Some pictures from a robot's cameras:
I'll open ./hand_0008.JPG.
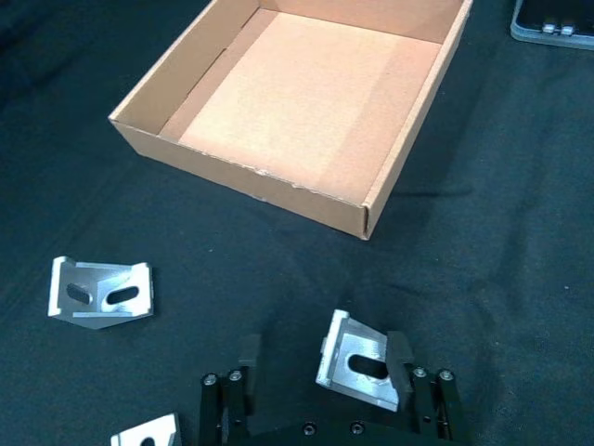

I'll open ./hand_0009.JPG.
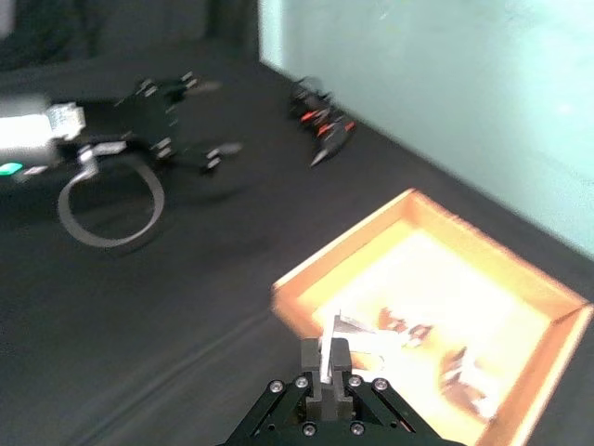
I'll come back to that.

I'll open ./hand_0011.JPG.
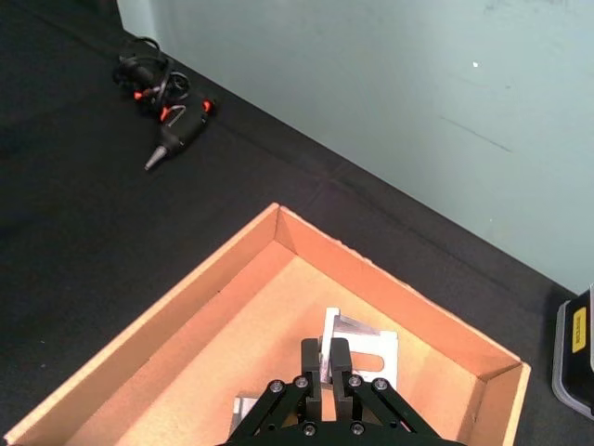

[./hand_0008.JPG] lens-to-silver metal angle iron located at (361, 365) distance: 198 mm
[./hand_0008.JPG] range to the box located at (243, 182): 246 mm
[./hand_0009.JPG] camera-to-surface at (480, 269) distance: 385 mm
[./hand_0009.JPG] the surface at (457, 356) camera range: 291 mm
